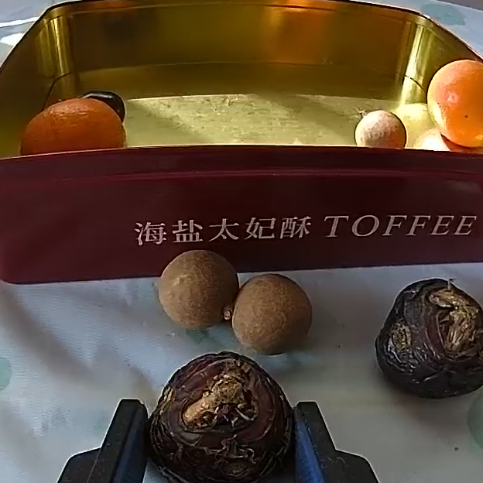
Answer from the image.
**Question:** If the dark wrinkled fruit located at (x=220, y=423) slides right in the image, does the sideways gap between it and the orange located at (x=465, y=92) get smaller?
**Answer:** yes

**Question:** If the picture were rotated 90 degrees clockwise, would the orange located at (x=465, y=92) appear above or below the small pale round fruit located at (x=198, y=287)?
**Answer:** below

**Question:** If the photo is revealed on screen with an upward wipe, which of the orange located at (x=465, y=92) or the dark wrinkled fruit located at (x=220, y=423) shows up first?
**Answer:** the dark wrinkled fruit

